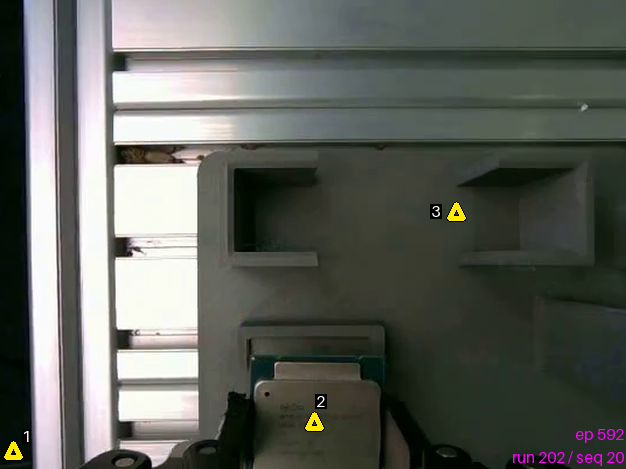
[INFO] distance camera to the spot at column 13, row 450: 0.97 metres
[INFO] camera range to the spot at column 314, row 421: 0.15 metres
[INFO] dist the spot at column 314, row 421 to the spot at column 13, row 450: 1.14 metres
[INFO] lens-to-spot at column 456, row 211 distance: 0.19 metres
